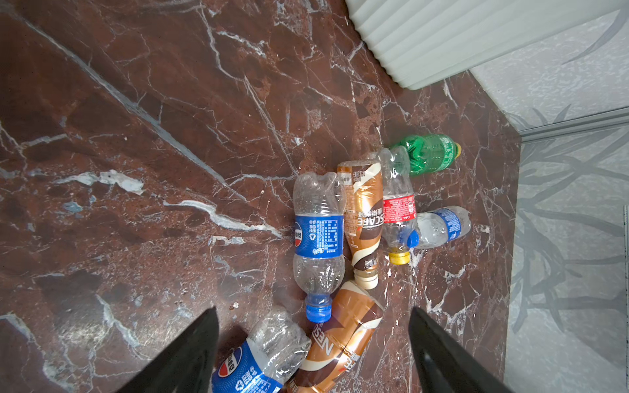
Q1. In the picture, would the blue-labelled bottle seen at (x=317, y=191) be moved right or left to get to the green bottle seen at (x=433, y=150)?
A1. Right.

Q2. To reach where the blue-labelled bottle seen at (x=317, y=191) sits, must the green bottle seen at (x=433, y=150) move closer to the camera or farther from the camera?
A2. Closer.

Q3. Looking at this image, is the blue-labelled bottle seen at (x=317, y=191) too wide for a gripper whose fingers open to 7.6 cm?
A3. No.

